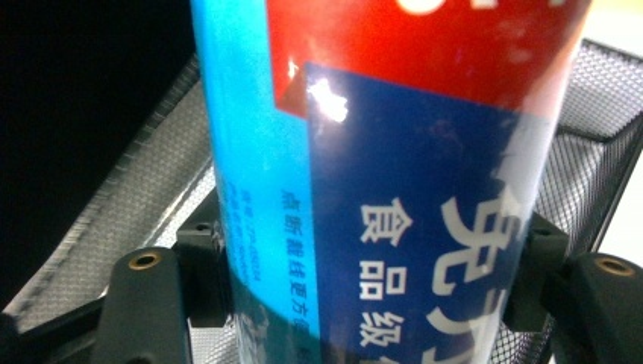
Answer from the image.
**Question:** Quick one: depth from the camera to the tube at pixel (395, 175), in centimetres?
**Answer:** about 4.7 cm

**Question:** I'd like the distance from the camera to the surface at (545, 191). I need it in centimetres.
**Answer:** about 21.6 cm

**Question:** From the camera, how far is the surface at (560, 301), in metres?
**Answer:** about 0.070 m

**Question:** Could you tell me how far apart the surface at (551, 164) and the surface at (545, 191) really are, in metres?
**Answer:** about 0.020 m

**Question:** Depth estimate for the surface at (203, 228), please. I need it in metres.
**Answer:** about 0.077 m

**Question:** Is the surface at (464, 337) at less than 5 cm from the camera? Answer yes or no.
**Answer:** no

